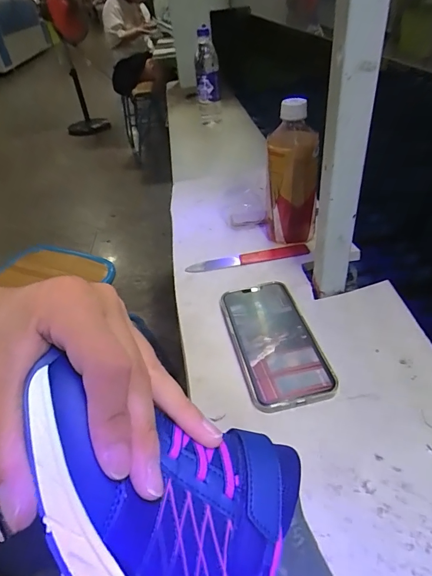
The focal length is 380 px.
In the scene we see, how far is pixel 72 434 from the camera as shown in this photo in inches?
6.61

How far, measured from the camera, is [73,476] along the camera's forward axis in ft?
0.532

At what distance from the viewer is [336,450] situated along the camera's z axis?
0.311 meters

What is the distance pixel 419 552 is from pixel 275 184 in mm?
392

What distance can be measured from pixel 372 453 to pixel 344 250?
20.7 centimetres

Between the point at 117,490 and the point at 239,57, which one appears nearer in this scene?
the point at 117,490

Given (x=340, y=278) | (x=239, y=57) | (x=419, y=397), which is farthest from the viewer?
(x=239, y=57)

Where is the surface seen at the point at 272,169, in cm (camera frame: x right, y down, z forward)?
(7.3, -15.2, 48.4)

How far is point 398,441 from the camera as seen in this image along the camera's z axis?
12.37 inches

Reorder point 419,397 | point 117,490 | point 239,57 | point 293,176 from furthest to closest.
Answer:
point 239,57 → point 293,176 → point 419,397 → point 117,490

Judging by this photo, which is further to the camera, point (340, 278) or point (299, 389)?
point (340, 278)

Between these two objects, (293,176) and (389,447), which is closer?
(389,447)

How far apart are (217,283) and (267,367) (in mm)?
151

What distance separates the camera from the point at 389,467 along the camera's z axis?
0.980 feet

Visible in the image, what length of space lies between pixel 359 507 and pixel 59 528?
8.65 inches

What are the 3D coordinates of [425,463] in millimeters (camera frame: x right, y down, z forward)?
(165, 138, 299)

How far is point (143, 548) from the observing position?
168mm

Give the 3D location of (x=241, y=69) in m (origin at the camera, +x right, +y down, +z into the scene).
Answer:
(0.082, -0.701, 1.214)

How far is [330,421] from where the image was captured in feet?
1.090

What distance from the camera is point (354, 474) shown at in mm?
296

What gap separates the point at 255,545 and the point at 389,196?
75.5cm

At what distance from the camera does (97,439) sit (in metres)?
0.162

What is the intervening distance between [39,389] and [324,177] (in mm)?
316
